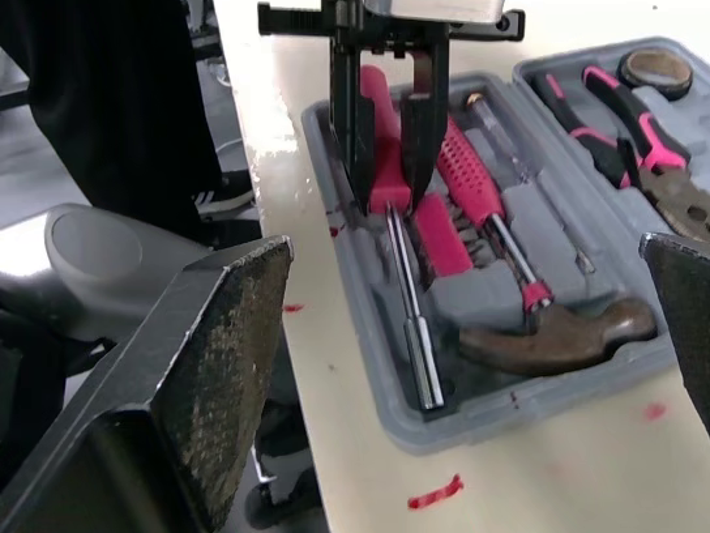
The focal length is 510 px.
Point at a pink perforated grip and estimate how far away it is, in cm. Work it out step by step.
Position in the image: (467, 180)
Endpoints: (445, 182), (482, 163)
Size in the image = sqrt((482 - 445)^2 + (182 - 163)^2) = 42 px
Physical size: about 2.1 cm
Depth = focal length * physical size / size in the image = 510 * 2.1 / 42 = 25.5 cm
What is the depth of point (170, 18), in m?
0.837
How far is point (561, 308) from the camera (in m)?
0.198
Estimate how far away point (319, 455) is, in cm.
17.9
